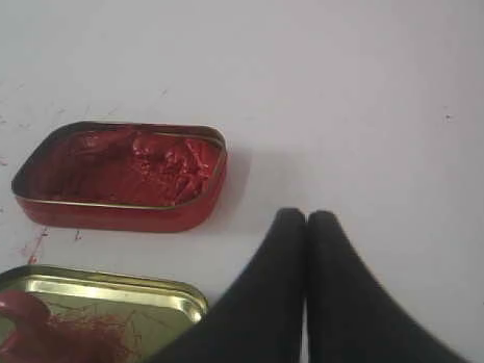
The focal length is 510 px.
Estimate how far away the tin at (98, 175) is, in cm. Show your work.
True size ~ 13.4 cm
Opposite edges: (17, 172), (223, 181)
Size in the image = sqrt((223 - 17)**2 + (181 - 172)**2) = 206 px
Depth = focal length * true size / size in the image = 510 * 13.4 / 206 = 33.2 cm
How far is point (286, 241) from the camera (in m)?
0.097
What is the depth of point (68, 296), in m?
0.285
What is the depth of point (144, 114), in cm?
42.4
